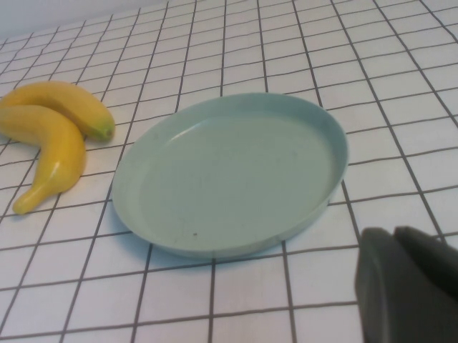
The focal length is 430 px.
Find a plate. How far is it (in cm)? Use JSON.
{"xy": [234, 173], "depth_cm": 34.2}
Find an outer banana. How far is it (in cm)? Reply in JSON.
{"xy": [37, 125], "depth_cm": 40.7}
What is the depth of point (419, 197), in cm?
28.9
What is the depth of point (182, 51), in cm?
54.8
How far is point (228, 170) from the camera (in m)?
0.35
